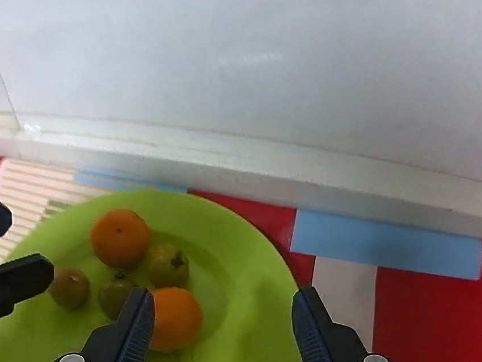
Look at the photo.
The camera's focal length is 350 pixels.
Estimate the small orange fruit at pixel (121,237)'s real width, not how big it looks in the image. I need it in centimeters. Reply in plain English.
From the image, the width of the small orange fruit at pixel (121,237) is estimated at 4.0 cm.

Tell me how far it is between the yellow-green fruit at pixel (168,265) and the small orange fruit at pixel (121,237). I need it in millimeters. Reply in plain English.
Going straight from the yellow-green fruit at pixel (168,265) to the small orange fruit at pixel (121,237) covers 36 mm.

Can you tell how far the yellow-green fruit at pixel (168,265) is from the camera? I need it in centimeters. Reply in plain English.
The distance from the camera to the yellow-green fruit at pixel (168,265) is 21.4 cm.

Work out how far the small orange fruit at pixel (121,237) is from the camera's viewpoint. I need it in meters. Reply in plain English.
Seen from the camera, the small orange fruit at pixel (121,237) lies at a depth of 0.219 m.

